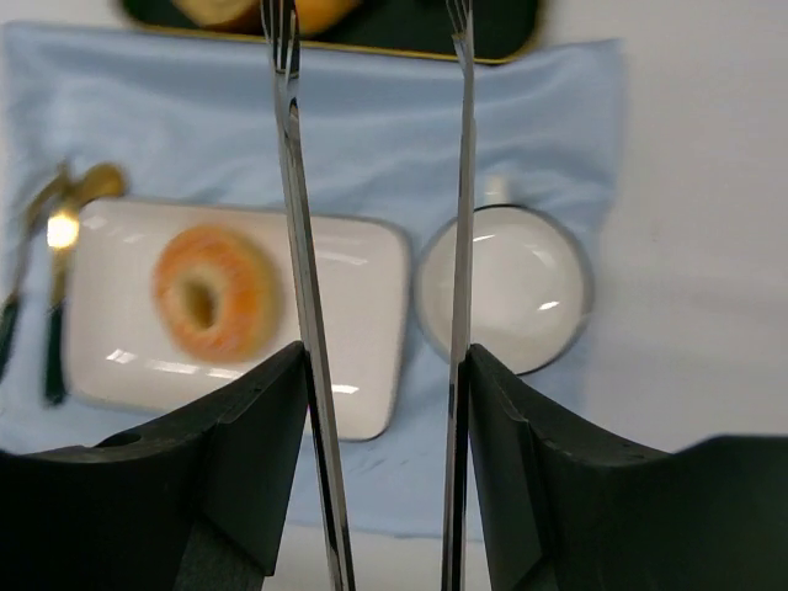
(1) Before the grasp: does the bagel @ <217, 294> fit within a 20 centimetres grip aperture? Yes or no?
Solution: yes
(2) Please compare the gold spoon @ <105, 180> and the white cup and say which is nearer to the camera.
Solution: the white cup
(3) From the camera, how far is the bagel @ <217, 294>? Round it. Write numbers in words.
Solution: thirty-three centimetres
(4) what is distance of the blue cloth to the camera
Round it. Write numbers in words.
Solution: thirty-six centimetres
